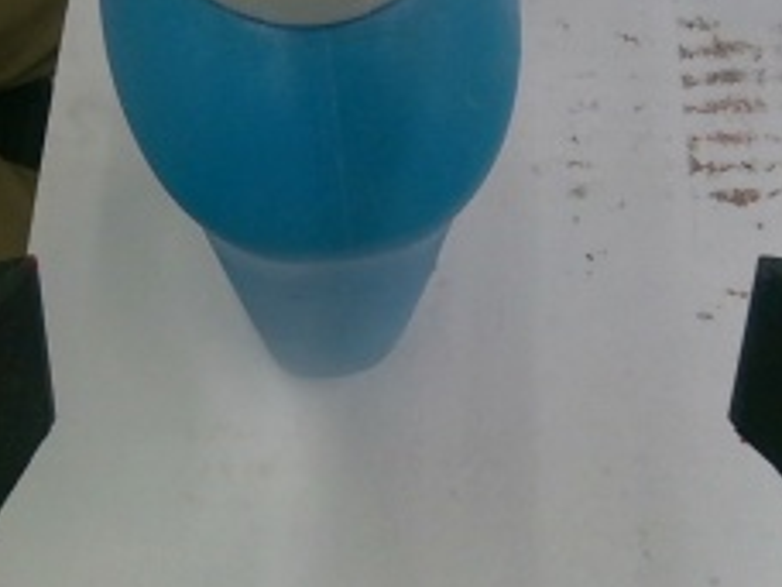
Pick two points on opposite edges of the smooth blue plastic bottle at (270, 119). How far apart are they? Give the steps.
Actual size: about 4.4 cm
Opposite edges: (128, 116), (505, 124)
Size in pixels = sqrt((505 - 128)^2 + (124 - 116)^2) = 377 px
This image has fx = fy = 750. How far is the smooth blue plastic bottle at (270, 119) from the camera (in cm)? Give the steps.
Depth = focal length * actual size / size in pixels = 750 * 4.4 / 377 = 8.8 cm
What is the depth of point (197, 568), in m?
0.224
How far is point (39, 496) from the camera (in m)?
0.230
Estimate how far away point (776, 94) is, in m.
0.265
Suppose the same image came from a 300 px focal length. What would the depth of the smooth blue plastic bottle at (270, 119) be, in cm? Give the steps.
Depth = focal length * actual size / size in pixels = 300 * 4.4 / 377 = 3.5 cm
